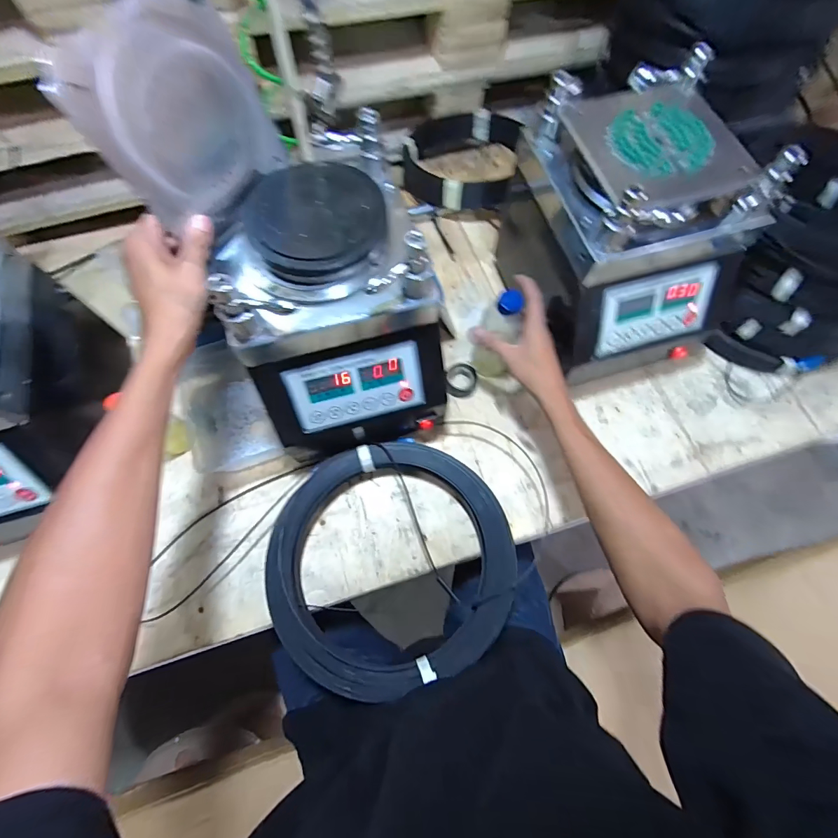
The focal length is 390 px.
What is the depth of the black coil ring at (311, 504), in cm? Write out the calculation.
Edge pixels: (391, 441), (391, 701)
Real span ≈ 33.5 cm
Apparent span = 701 - 441 = 260 px
Depth = focal length × real span / apparent span = 390 × 33.5 / 260 = 50.2 cm
